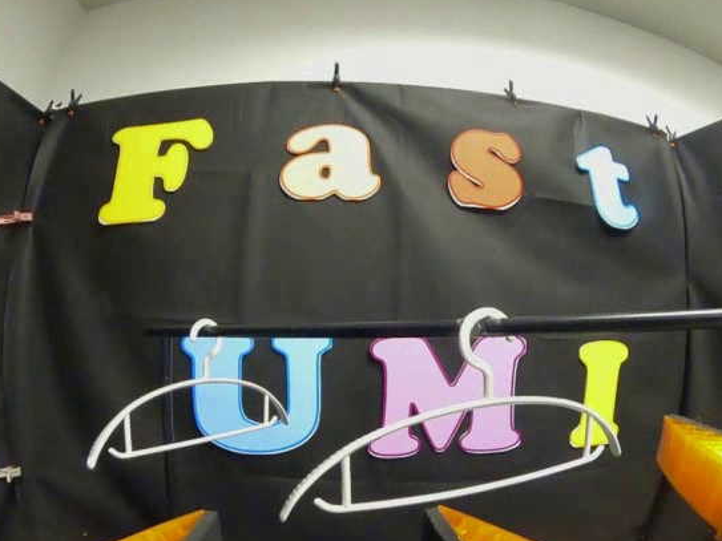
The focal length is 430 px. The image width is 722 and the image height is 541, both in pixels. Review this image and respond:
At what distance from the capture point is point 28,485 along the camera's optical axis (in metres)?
0.701

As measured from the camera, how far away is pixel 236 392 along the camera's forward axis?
855 mm

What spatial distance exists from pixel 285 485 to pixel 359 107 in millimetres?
1091

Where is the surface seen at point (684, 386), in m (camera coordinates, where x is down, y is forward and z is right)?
(0.323, 0.898, 0.920)

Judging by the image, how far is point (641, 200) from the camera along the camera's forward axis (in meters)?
1.052

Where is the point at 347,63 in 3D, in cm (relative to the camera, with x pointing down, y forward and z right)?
(-74.0, 118.6, -2.6)

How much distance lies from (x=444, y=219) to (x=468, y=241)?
0.265ft

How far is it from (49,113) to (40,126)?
0.097 metres

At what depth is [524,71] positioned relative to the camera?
1.193m

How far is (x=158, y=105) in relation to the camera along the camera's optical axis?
106.4cm

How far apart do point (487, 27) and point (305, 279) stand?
1252mm

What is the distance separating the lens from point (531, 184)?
1046mm

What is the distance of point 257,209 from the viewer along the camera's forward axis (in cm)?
98.3

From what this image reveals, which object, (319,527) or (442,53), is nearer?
(319,527)

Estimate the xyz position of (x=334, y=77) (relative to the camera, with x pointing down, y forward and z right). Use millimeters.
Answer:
(-650, 1138, -65)

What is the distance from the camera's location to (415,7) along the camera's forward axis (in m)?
1.335

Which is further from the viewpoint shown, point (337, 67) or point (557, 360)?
point (337, 67)

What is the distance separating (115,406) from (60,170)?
2.516 feet

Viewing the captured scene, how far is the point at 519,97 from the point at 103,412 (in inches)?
59.20

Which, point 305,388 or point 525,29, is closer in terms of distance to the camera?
point 305,388

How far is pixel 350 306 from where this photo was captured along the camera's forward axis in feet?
3.047
